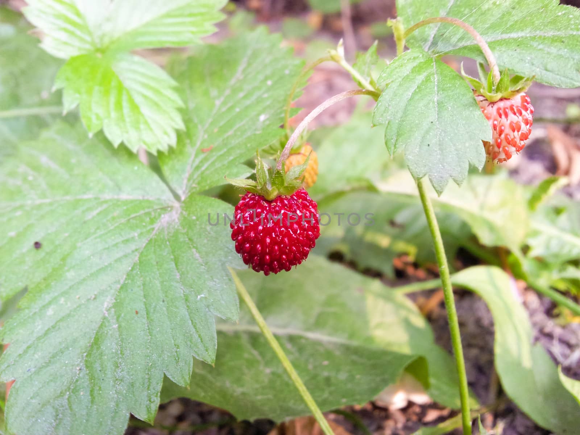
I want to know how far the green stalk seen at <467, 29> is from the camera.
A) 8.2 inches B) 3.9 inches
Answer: B
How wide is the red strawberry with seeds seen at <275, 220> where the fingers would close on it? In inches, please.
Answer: 0.5 inches.
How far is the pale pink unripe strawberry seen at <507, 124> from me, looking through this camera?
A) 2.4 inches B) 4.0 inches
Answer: B
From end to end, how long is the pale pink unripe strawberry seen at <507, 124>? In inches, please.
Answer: 0.4 inches.
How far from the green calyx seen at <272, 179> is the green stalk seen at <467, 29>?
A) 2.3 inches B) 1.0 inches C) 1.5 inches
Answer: C
